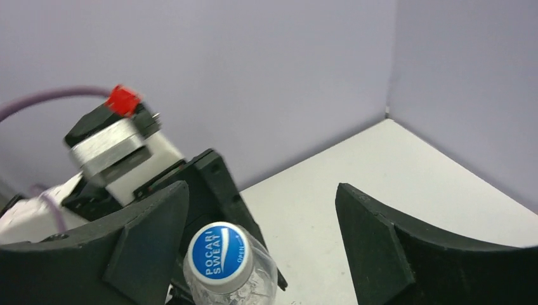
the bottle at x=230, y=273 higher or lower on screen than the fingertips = lower
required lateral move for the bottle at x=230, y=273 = left
